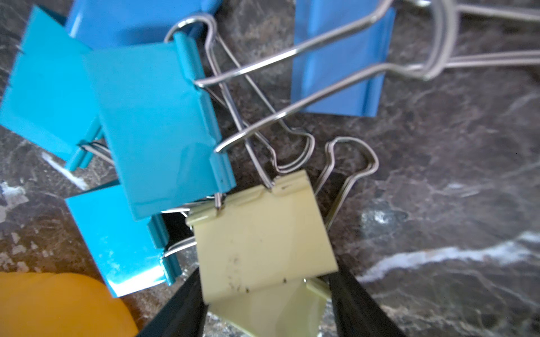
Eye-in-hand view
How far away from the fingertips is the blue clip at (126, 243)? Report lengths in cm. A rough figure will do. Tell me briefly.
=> approx 7 cm
